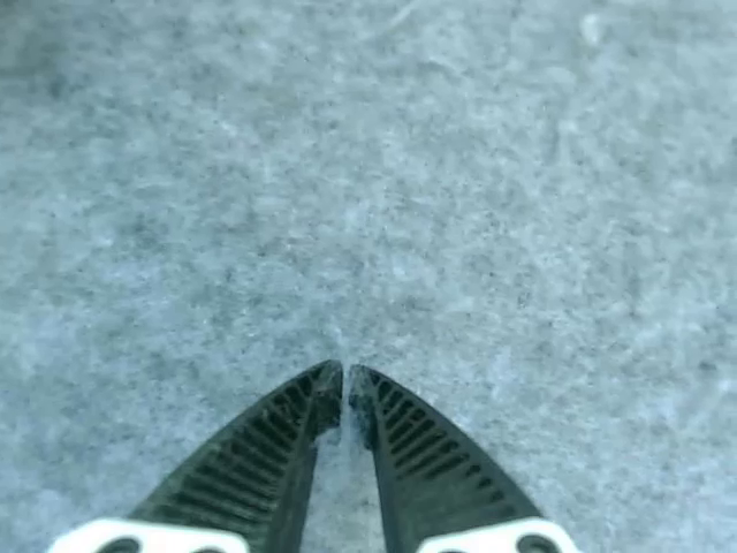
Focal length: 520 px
Q: point <83, 272> further than 230 millimetres from cam
1. Yes
2. No
A: 2
Q: Point <301, 210> is how far from point <684, 248>?
1. 261 millimetres
2. 65 millimetres
3. 103 millimetres
4. 164 millimetres
A: 3
Q: Compute the depth of point <441, 368> in camera coordinates.
1. 30 millimetres
2. 134 millimetres
3. 63 millimetres
4. 285 millimetres
A: 2
Q: Find the distance between point <562, 220> and the camera.
1. 140 millimetres
2. 828 millimetres
3. 253 millimetres
4. 458 millimetres
A: 1
Q: Estimate how far point <175, 320> lies from point <83, 272> in the physical scene.
1. 28 millimetres
2. 74 millimetres
3. 17 millimetres
4. 46 millimetres
A: 1
Q: How far do you reckon point <562, 220> is from point <475, 270>?
1. 17 millimetres
2. 27 millimetres
A: 2
